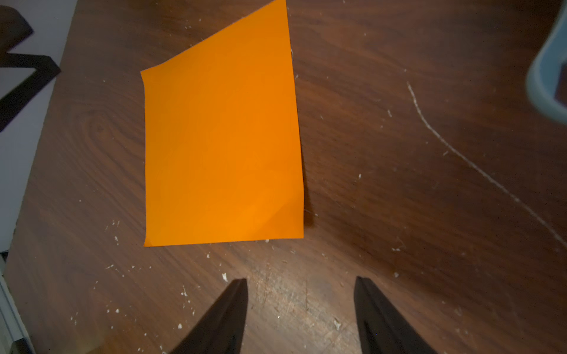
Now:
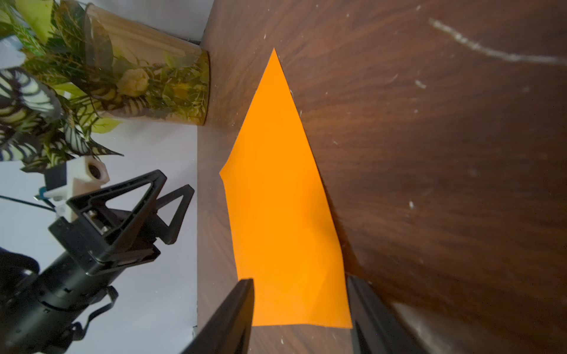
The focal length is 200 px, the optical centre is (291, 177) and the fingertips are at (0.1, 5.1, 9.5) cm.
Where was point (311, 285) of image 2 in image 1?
[263, 213]
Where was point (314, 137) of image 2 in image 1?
[303, 104]
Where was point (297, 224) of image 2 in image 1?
[263, 164]
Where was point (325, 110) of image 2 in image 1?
[321, 89]
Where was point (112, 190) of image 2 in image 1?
out of view
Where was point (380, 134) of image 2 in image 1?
[357, 128]
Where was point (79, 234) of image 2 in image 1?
out of view
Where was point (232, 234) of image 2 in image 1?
[146, 152]
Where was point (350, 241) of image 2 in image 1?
[309, 187]
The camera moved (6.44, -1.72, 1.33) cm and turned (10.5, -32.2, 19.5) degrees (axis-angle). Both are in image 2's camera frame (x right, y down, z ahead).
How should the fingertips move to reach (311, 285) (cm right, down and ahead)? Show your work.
Same point in image 1: (263, 213)
Lens distortion: small
Corrected for the turn = (263, 213) rotated by (-10.5, 32.2, -19.5) degrees = (405, 246)
Parallax in x = 405 − 311 = 94 px
Pixels from centre = 405 − 291 = 114 px
Depth = (focal length × move right − pixels from centre × move ahead) ÷ parallax = (200 × 6.44 − 114 × 1.33) ÷ 94 = (1288 − 151.62) ÷ 94 = 1136.38 ÷ 94 = 12.1 cm
Right of the camera ≈ 1.2 cm
Down from the camera ≈ 6.1 cm
Offset = (right, down, depth) − fingertips = (1.2, 6.1, 12.1) − (0.1, 5.1, 9.5) = (1.1, 1.0, 2.6) cm
Would closing now pinch that exact spot? no
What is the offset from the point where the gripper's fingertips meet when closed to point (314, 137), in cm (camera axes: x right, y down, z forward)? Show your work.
Same point in image 1: (303, 104)
Lens distortion: small
Corrected for the turn = (303, 104) rotated by (-10.5, 32.2, -19.5) degrees = (402, 114)
Parallax in x = 402 − 314 = 88 px
Pixels from centre = 402 − 291 = 111 px
Depth = (focal length × move right − pixels from centre × move ahead) ÷ parallax = (200 × 6.44 − 111 × 1.33) ÷ 88 = (1288 − 147.63) ÷ 88 = 1140.37 ÷ 88 = 13.0 cm
Right of the camera ≈ 1.5 cm
Down from the camera ≈ -2.4 cm
Offset = (right, down, depth) − fingertips = (1.5, -2.4, 13.0) − (0.1, 5.1, 9.5) = (1.4, -7.5, 3.5) cm
Would closing now pinch that exact spot? no
